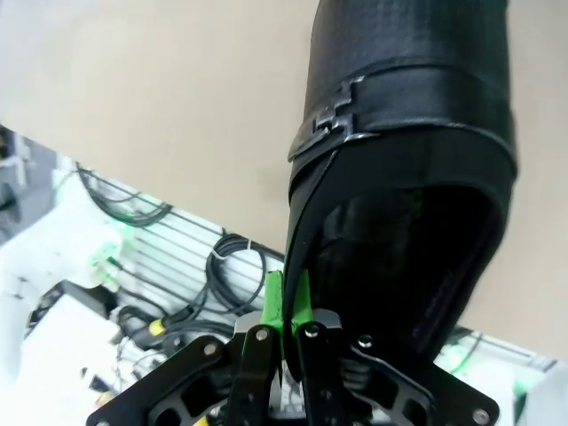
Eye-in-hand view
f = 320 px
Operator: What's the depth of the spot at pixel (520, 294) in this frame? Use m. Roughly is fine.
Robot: Around 0.24 meters.
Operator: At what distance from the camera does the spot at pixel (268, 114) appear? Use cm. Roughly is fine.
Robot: I'd say 24 centimeters.
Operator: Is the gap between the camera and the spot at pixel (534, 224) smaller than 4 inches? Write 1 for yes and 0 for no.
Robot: 0
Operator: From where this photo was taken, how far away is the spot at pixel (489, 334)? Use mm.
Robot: Estimated at 267 millimeters.
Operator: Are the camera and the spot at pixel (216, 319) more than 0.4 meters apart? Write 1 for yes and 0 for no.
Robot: 1
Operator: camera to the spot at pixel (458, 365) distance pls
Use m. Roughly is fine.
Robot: 0.46 meters.
